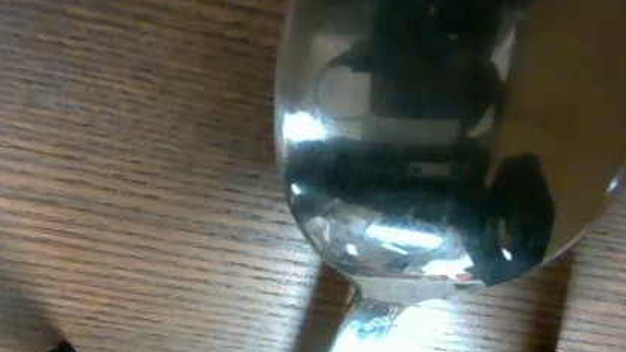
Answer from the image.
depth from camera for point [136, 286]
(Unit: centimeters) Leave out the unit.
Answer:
8.2
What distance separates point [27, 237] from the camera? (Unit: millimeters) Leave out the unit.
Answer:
76
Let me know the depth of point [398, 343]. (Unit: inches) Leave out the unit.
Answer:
3.6
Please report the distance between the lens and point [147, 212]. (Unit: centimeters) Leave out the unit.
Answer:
7.4
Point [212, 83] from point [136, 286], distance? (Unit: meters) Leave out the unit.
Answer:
0.040
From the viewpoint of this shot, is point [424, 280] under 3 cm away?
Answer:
No.
